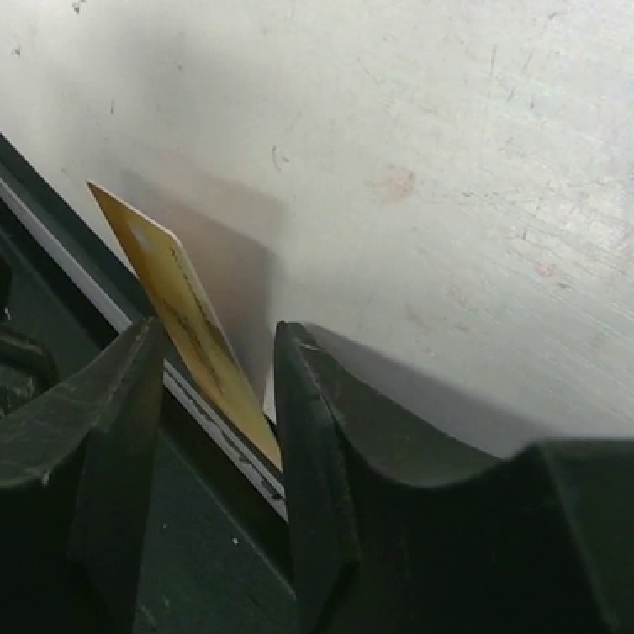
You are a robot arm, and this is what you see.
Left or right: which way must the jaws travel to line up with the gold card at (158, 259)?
left
